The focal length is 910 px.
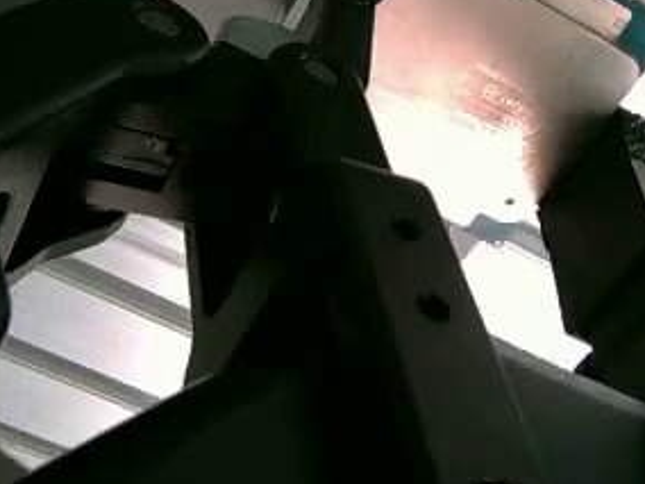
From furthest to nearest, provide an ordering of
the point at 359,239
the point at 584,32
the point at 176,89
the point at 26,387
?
the point at 26,387
the point at 584,32
the point at 176,89
the point at 359,239

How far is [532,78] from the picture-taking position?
0.453ft

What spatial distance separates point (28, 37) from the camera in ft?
0.31

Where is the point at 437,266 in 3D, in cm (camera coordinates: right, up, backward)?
(1.1, -0.2, -8.3)

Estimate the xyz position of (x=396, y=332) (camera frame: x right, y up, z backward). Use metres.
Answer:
(0.006, -0.007, -0.074)

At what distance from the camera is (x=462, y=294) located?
82mm

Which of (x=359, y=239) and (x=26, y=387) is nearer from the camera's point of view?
(x=359, y=239)

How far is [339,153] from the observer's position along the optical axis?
0.317 feet

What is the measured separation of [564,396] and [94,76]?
0.188 feet

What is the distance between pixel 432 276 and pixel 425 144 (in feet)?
0.23

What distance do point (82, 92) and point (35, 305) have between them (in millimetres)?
198

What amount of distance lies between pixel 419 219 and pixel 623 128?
0.216 ft

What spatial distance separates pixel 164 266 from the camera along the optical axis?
266mm

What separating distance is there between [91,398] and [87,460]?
245mm

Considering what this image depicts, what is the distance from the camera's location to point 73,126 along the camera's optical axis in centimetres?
9.7

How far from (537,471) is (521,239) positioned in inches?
7.23

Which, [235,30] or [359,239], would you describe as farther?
[235,30]

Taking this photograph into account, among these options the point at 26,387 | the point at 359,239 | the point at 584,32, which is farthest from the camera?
the point at 26,387

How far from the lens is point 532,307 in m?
0.26

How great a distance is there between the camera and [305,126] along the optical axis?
9.8 centimetres

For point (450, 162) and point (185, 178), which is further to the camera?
point (450, 162)

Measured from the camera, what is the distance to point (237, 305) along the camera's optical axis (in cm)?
9.8

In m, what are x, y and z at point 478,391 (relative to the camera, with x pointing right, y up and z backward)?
(0.013, -0.012, -0.073)
